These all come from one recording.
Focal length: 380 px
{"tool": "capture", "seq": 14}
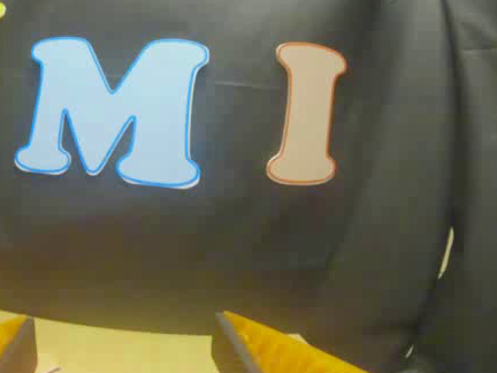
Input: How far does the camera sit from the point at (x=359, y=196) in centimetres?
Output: About 75.2 cm
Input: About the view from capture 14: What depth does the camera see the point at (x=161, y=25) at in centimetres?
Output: About 62.7 cm
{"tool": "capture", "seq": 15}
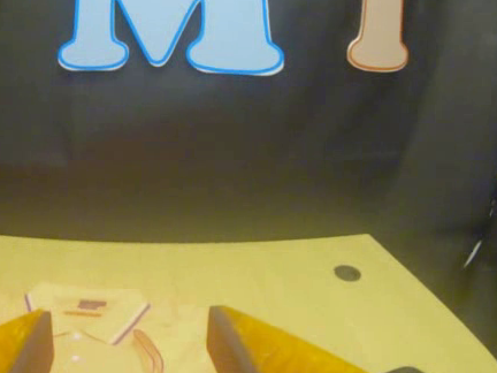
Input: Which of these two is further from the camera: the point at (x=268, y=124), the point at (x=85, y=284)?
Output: The point at (x=268, y=124)
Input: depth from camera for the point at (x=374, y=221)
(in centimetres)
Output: About 80.0 cm
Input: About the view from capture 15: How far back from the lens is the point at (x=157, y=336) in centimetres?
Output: About 43.6 cm
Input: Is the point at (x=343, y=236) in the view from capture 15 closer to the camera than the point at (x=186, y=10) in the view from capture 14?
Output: No
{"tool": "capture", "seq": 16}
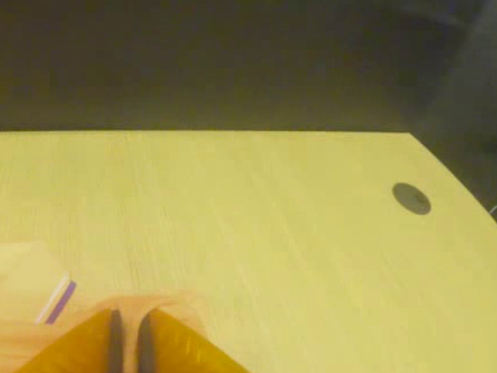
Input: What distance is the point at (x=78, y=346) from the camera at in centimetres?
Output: About 10.7 cm
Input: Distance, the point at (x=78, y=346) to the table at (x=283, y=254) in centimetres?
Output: About 19.4 cm
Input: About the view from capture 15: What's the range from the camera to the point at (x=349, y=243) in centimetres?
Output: About 76.0 cm
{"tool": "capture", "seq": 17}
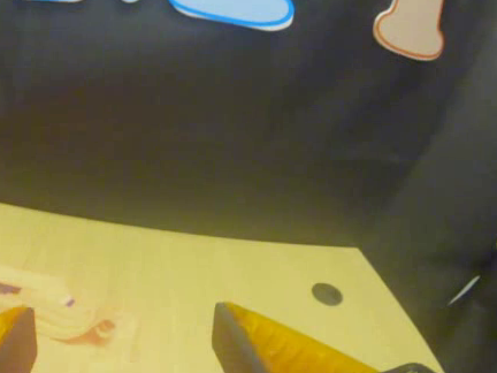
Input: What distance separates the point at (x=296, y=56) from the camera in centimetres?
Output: About 44.9 cm
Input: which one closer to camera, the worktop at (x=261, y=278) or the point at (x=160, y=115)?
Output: The point at (x=160, y=115)
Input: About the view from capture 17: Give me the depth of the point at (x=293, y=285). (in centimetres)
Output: About 52.5 cm
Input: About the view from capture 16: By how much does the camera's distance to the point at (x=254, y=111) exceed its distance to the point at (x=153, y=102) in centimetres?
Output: About 5.6 cm
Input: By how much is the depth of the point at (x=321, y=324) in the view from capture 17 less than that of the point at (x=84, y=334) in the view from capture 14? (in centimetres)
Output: 14.8 cm
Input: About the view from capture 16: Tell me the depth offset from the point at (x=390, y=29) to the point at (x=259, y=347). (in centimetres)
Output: About -14.8 cm
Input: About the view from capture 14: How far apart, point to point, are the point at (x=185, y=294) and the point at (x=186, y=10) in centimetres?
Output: About 62.9 cm
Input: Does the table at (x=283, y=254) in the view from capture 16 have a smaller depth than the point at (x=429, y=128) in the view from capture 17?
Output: Yes
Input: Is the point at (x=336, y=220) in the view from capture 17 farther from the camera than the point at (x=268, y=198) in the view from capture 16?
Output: Yes
